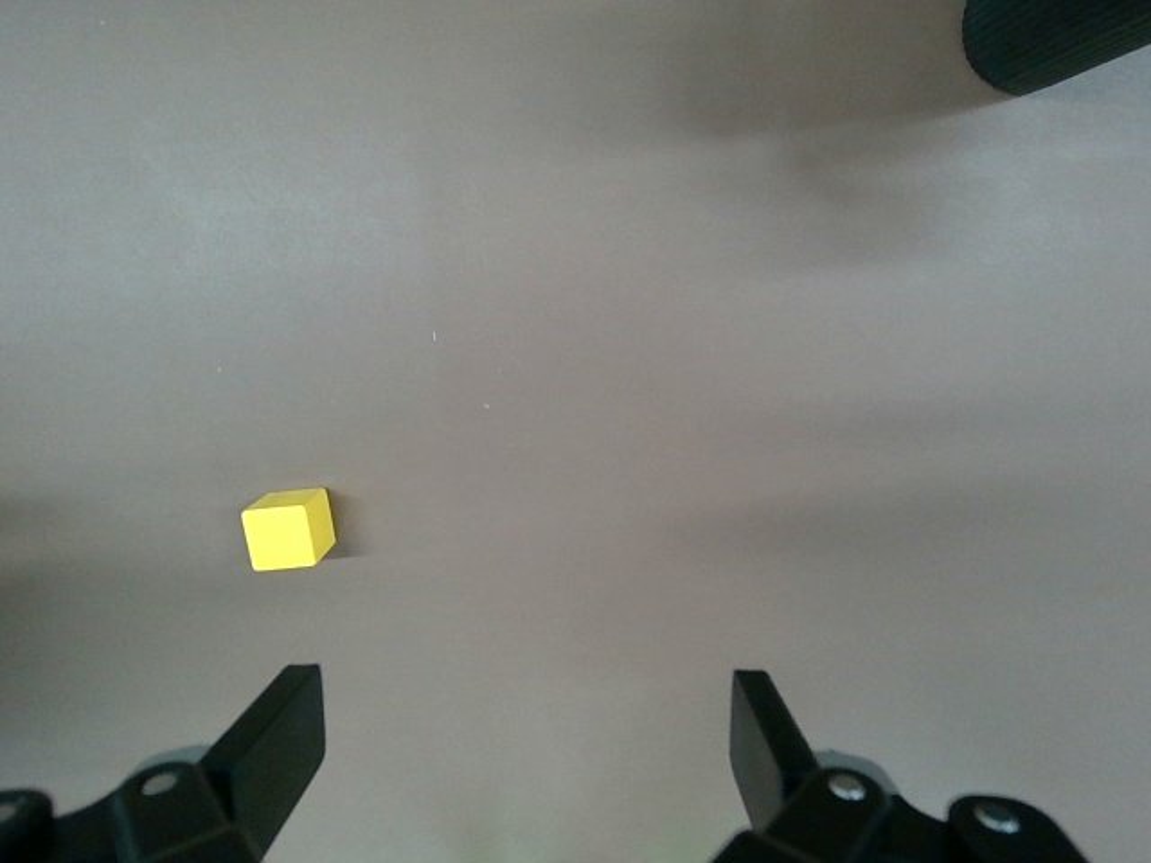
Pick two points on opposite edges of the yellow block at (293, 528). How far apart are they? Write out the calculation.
Actual size ≈ 6.3 cm
Endpoints: (246, 537), (331, 522)
Size in pixels = √((331 − 246)² + (537 − 522)²) = 86 px
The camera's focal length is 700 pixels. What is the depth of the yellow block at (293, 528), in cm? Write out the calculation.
Distance from the camera = focal length × actual size / size in pixels = 700 × 6.3 / 86 = 51.3 cm
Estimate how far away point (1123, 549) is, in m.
0.575
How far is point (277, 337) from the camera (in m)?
0.540
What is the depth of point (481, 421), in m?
0.554
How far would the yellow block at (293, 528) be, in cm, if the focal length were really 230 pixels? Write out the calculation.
Distance from the camera = focal length × actual size / size in pixels = 230 × 6.3 / 86 = 16.8 cm
